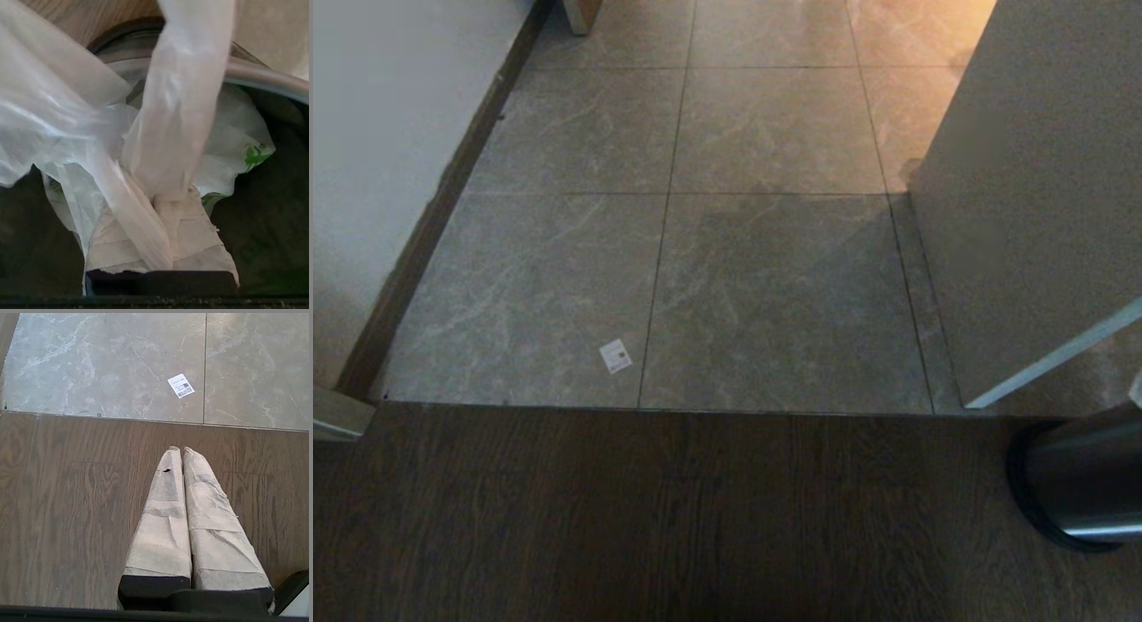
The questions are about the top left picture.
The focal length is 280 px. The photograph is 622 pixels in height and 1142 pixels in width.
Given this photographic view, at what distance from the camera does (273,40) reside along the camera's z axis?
36.3cm

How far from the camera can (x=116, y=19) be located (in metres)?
0.344

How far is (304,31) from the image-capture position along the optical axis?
0.363 metres

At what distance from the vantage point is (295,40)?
0.366 m

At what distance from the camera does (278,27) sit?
0.357 metres

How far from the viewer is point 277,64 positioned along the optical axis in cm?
37.6

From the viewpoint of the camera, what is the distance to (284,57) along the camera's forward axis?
373mm

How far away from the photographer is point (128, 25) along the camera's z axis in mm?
339
